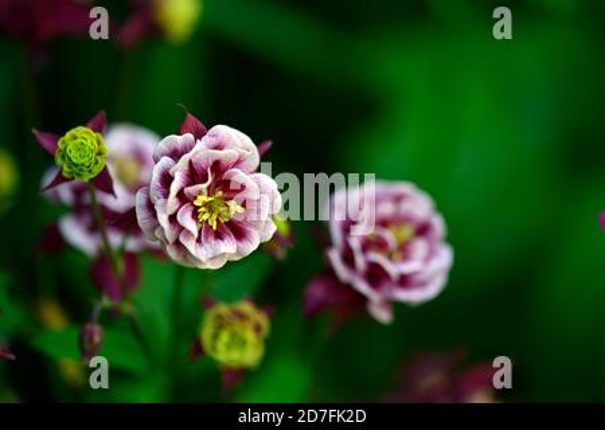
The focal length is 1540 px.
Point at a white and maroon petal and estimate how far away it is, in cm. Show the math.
Pixel: (235, 144)
Edges: (209, 131), (258, 161)
Span in the image = √((258 − 209)² + (161 − 131)²) = 57 px
Real span ≈ 1.8 cm
Distance = focal length × real span ÷ span in the image = 1540 × 1.8 ÷ 57 = 48.6 cm
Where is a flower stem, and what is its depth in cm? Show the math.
Pixel: (105, 238)
Edges: (88, 183), (124, 297)
Span in the image = √((124 − 88)² + (297 − 183)²) = 120 px
Real span ≈ 3.9 cm
Distance = focal length × real span ÷ span in the image = 1540 × 3.9 ÷ 120 = 50.0 cm
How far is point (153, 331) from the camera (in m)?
0.547
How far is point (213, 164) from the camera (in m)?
0.471
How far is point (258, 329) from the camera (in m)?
0.526
